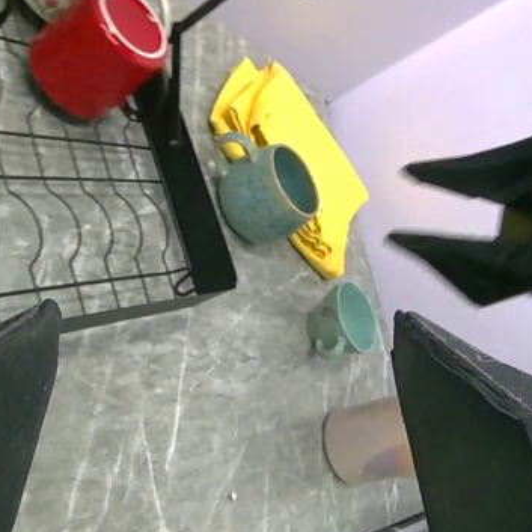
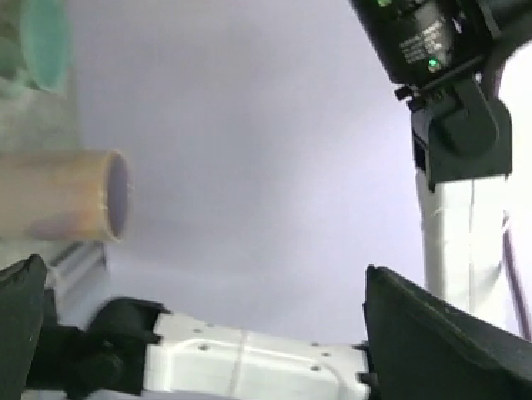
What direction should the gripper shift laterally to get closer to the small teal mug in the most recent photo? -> left
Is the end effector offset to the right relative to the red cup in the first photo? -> yes
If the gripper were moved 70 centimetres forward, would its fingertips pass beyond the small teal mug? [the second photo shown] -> yes
